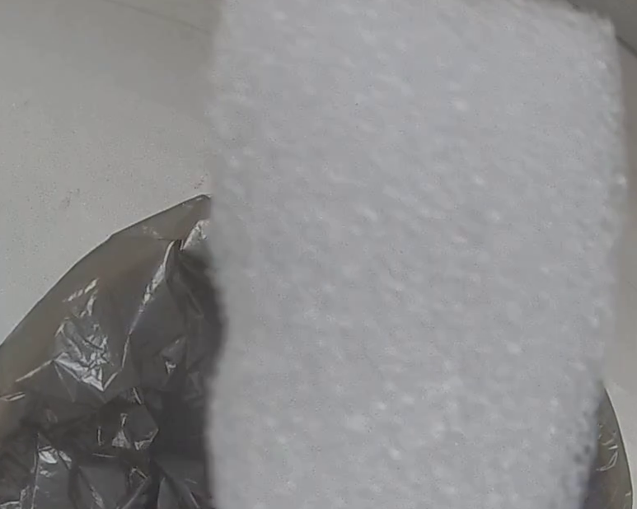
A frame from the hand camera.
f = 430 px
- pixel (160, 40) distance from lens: 0.486 metres
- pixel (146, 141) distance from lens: 0.427 metres
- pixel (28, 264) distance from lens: 0.360 metres
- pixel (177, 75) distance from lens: 0.466 metres
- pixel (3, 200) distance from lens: 0.383 metres
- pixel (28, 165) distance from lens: 0.402 metres
